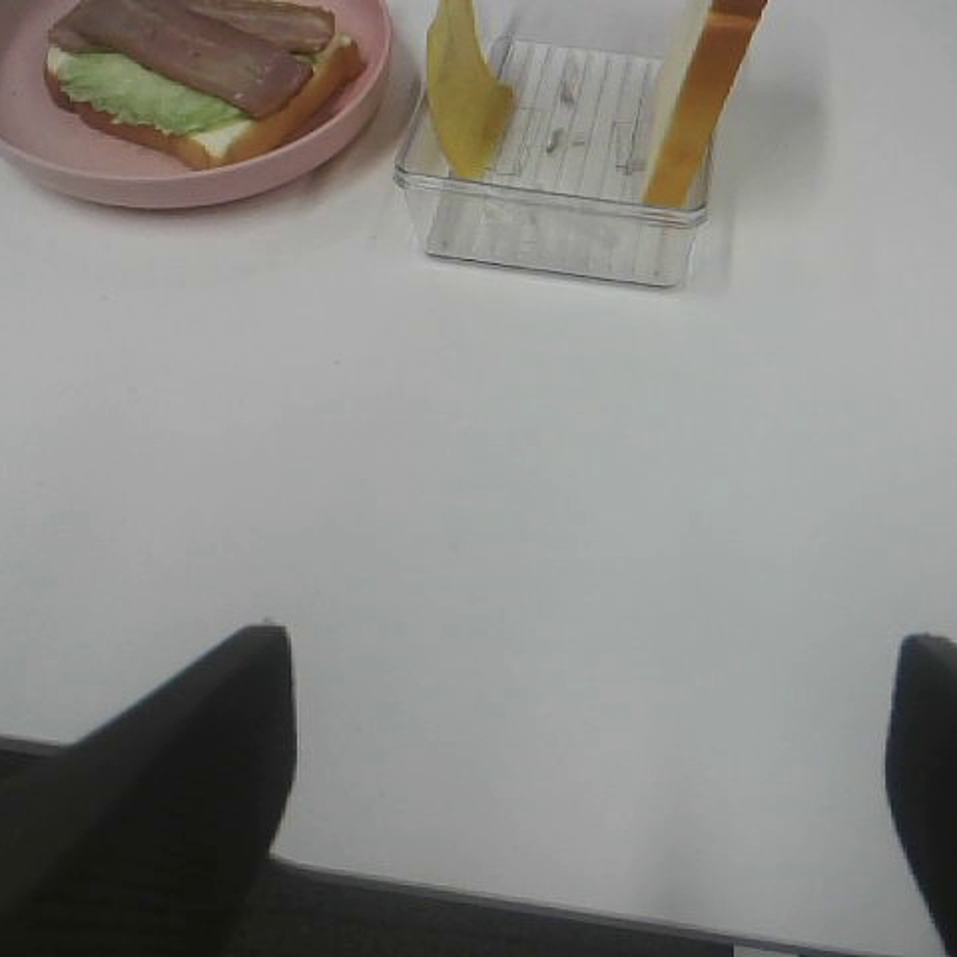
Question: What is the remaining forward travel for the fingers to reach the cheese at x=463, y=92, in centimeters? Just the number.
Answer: 39.8

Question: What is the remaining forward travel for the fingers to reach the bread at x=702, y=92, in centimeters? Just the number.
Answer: 33.5

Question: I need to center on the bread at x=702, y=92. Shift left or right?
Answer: right

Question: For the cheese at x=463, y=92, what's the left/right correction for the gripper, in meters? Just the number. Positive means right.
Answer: -0.056

